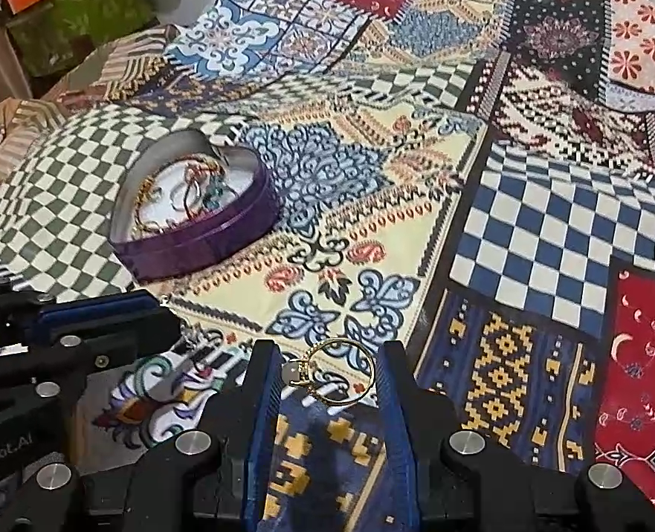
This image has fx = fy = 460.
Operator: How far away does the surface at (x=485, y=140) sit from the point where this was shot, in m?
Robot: 0.279
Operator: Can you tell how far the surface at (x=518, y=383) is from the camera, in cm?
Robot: 17.8
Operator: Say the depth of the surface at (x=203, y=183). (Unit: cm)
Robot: 26.6
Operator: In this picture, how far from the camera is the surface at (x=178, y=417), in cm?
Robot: 16.7
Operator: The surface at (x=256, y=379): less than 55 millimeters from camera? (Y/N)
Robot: N
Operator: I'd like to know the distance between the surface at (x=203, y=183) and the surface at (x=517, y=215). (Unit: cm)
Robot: 17.9
